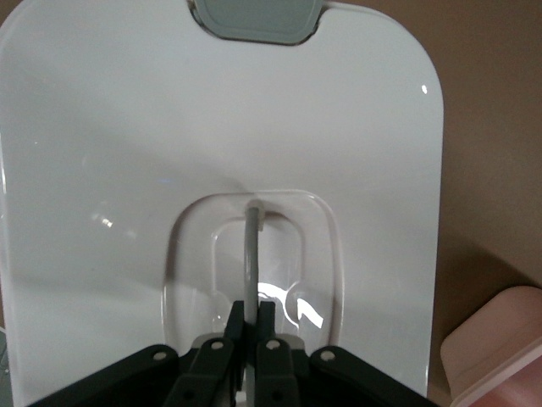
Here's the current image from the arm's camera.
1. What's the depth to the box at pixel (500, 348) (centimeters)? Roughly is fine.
43 cm.
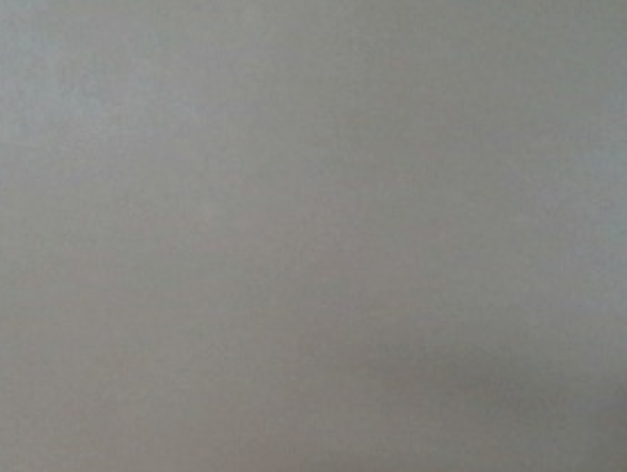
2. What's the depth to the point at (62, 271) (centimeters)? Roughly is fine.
60 cm.
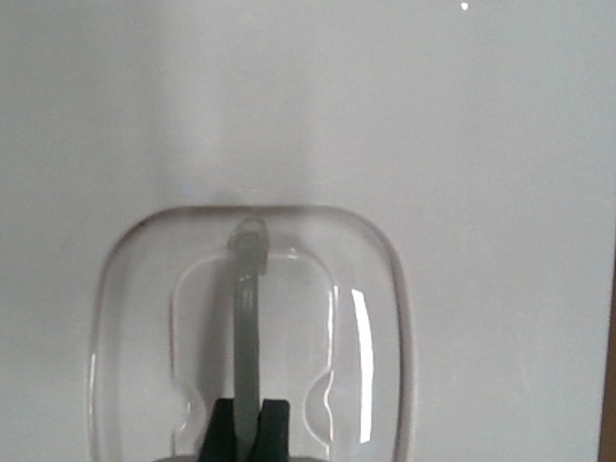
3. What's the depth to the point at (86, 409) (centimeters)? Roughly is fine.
18 cm.
